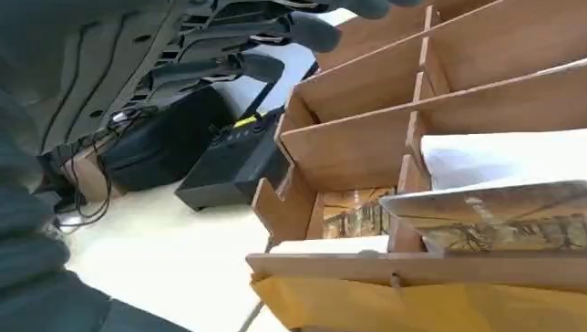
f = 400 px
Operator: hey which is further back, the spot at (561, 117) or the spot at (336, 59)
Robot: The spot at (336, 59).
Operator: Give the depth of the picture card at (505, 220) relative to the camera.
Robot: Approximately 0.107 meters.
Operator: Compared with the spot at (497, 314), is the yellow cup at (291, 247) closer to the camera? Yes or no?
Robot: Not in this picture.
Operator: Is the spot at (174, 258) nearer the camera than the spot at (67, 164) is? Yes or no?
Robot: Yes.
